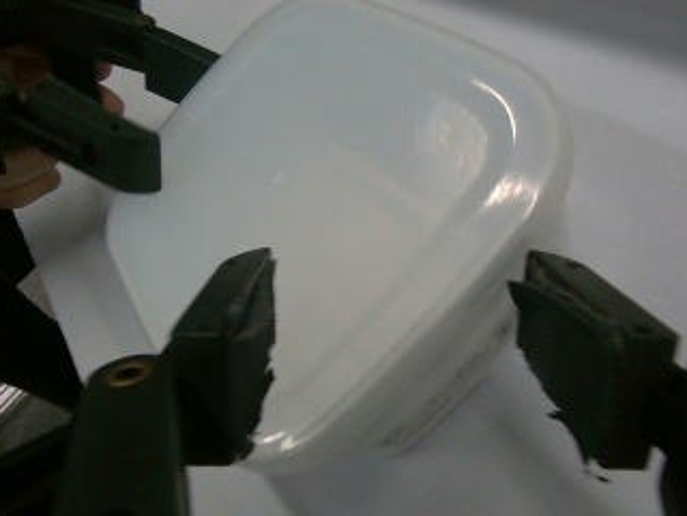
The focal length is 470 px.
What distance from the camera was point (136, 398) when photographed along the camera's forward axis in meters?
0.06

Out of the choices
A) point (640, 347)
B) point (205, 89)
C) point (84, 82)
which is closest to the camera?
point (640, 347)

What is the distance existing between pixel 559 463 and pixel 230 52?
6.81 inches

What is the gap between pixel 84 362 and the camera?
23.2 centimetres

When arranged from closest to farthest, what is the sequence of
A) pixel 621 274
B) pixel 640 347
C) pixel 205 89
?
pixel 640 347 → pixel 621 274 → pixel 205 89

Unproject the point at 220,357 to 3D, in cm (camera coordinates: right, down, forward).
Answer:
(-1.7, 1.4, 6.5)

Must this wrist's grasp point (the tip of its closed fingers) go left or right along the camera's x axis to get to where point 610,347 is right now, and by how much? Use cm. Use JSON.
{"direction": "right", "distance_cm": 2.7}

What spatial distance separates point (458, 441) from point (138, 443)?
0.11m

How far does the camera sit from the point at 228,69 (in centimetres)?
16.9

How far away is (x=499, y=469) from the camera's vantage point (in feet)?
0.44

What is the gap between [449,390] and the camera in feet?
0.48

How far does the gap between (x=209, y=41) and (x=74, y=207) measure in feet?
0.46

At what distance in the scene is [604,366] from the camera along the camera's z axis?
0.07 metres

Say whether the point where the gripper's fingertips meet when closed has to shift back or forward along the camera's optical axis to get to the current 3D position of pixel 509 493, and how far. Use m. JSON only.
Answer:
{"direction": "forward", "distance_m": 0.019}

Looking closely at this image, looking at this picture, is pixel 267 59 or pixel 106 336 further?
pixel 106 336

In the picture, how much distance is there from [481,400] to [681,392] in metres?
0.08

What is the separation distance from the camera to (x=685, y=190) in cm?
14.5

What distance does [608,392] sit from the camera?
68 millimetres

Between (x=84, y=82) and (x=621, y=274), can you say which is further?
(x=84, y=82)

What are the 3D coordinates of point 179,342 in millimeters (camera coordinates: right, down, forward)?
(-23, 12, 66)

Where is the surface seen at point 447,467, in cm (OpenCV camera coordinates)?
(3.2, 6.4, 14.1)

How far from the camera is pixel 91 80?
0.674 feet

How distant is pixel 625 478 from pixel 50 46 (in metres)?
0.25

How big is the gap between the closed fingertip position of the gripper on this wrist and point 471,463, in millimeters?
67

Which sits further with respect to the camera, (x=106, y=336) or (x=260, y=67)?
(x=106, y=336)

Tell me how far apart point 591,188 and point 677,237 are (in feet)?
0.10

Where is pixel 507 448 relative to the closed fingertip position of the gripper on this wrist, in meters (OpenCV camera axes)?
(0.036, 0.050, 0.024)
